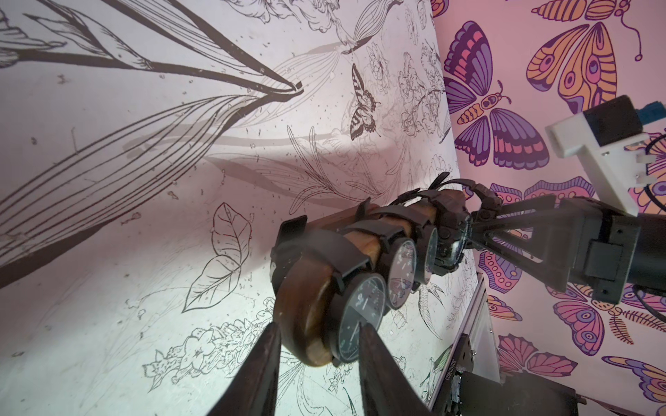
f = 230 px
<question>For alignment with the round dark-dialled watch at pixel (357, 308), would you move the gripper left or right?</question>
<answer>Right</answer>
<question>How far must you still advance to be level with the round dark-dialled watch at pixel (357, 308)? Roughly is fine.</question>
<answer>1 centimetre</answer>
